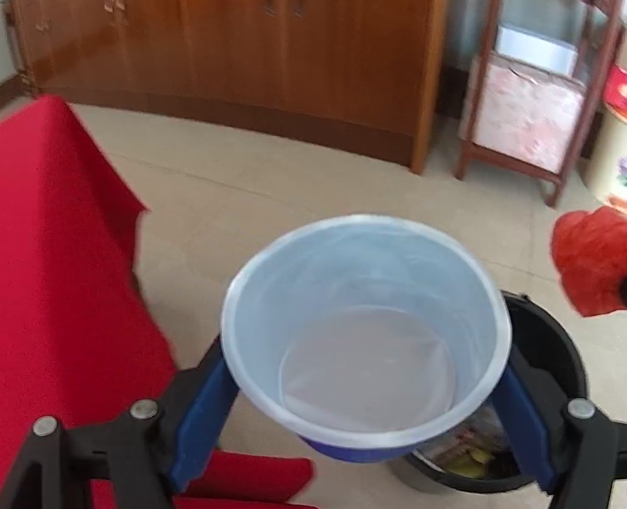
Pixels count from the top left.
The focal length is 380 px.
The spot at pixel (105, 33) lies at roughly 114.9 cm from the camera.
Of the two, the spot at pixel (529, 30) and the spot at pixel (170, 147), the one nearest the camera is the spot at pixel (529, 30).
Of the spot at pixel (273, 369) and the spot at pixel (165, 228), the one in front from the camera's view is the spot at pixel (273, 369).
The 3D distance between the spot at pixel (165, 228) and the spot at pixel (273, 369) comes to 84.0 cm.
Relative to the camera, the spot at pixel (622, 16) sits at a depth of 66.7 cm.
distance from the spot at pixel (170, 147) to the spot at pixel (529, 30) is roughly 118.4 cm
